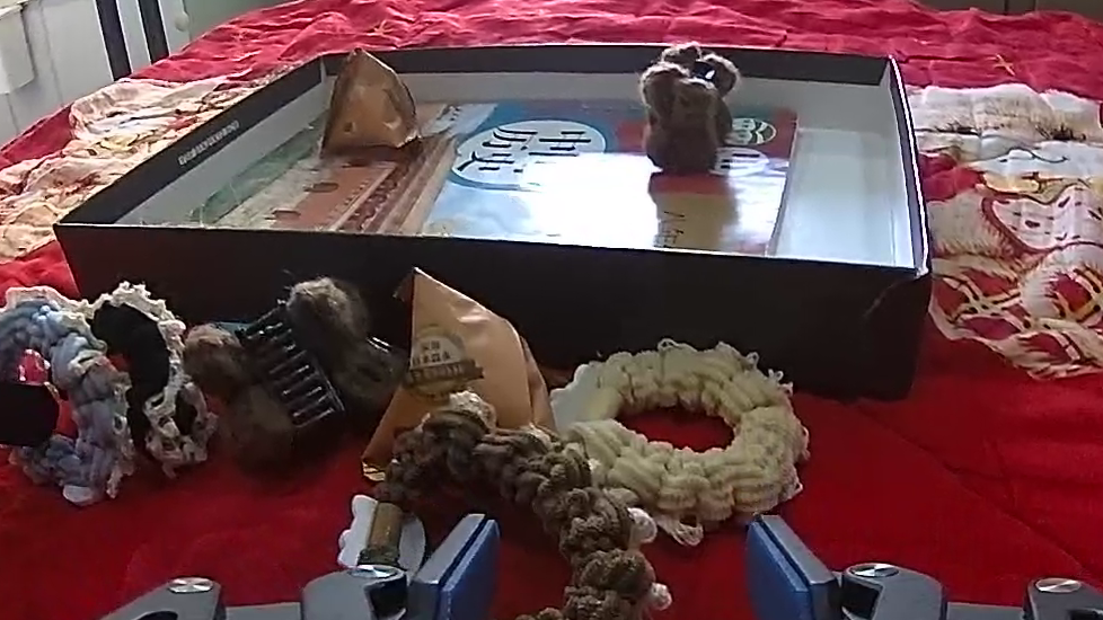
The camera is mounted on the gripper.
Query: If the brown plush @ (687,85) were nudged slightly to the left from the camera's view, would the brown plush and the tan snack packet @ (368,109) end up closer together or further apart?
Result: closer together
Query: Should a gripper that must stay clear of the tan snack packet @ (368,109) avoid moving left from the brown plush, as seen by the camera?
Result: yes
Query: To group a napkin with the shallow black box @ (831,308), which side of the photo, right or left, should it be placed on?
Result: right
